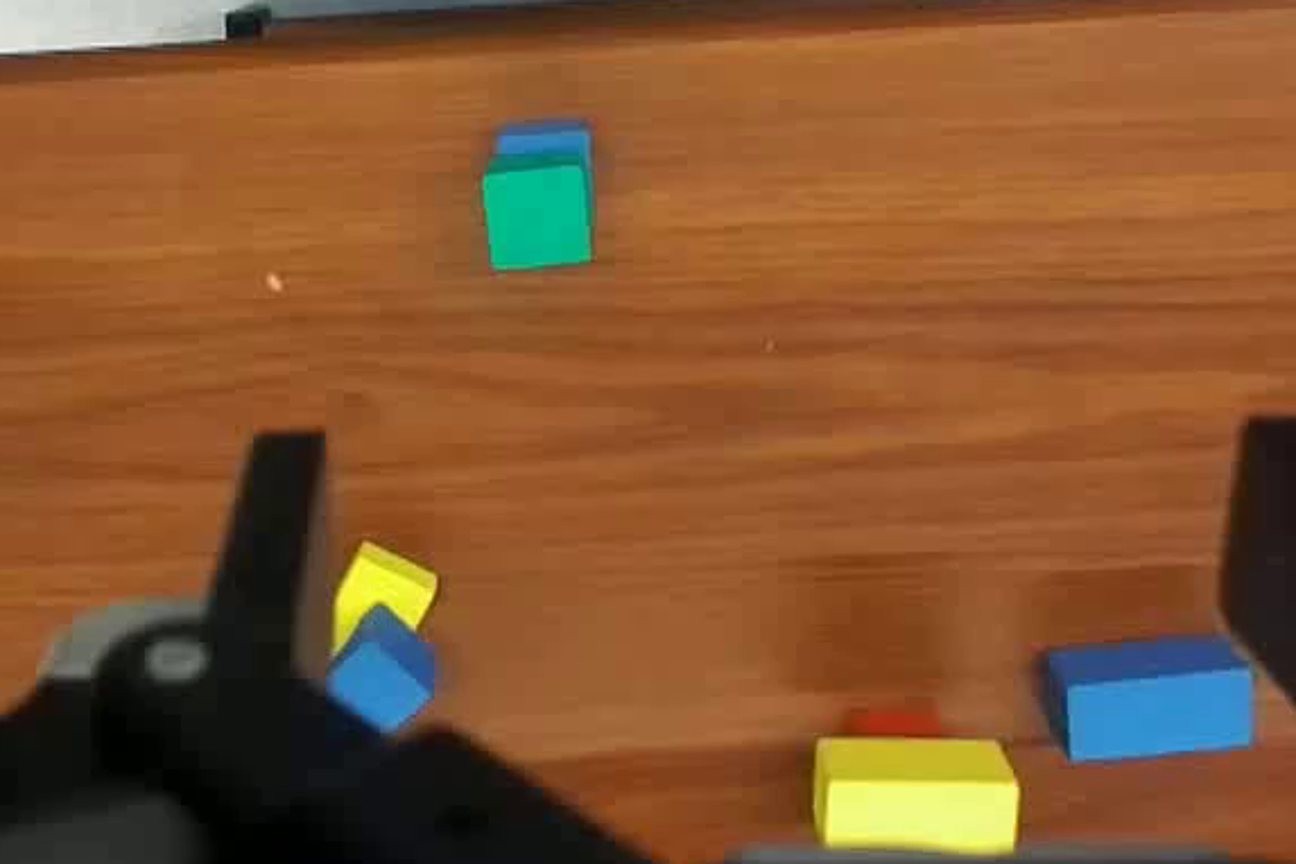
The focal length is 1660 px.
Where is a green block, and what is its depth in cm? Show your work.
Pixel: (541, 238)
Edge pixels: (534, 154), (541, 267)
Apparent size = √((541 - 534)² + (267 - 154)²) = 113 px
Physical size ≈ 3.3 cm
Distance = focal length · physical size / apparent size = 1660 · 3.3 / 113 = 48.5 cm
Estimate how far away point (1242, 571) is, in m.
0.161
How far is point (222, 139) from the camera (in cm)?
54.8
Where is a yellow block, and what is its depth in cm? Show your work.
Pixel: (903, 792)
Edge pixels: (812, 793), (1018, 798)
Apparent size = √((1018 - 812)² + (798 - 793)²) = 206 px
Physical size ≈ 6.5 cm
Distance = focal length · physical size / apparent size = 1660 · 6.5 / 206 = 52.4 cm
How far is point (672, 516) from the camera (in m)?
0.577
